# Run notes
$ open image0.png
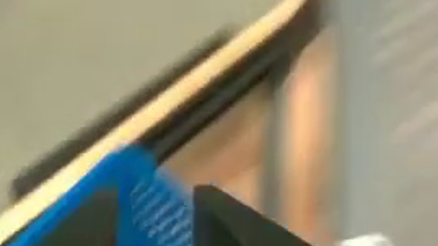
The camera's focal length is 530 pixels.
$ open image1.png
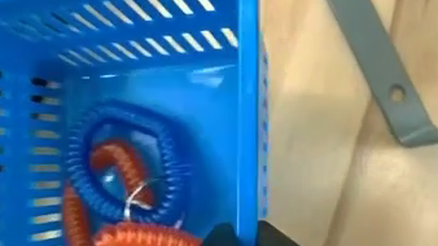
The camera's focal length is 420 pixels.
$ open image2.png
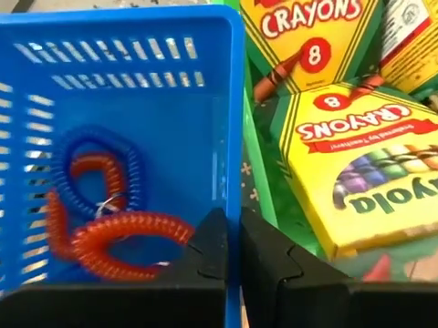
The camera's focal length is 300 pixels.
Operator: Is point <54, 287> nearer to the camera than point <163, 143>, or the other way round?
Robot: point <54, 287>
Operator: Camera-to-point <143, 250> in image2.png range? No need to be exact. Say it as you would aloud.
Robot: sixteen centimetres
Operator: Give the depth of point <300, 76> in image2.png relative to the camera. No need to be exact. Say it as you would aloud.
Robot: seventeen centimetres
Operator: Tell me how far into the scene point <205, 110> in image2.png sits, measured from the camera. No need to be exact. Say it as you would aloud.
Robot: sixteen centimetres
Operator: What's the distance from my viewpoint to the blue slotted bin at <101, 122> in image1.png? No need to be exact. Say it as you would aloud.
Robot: sixteen centimetres
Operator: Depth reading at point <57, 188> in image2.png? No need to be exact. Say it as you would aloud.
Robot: fifteen centimetres
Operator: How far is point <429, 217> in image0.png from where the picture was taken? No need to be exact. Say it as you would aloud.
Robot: twenty-one centimetres
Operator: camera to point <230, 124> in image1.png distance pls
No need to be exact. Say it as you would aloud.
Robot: sixteen centimetres
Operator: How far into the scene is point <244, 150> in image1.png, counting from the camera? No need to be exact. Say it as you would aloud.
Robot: ten centimetres
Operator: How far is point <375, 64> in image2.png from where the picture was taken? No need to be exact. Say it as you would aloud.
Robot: eighteen centimetres
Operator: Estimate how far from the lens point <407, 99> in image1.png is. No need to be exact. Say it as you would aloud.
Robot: seventeen centimetres
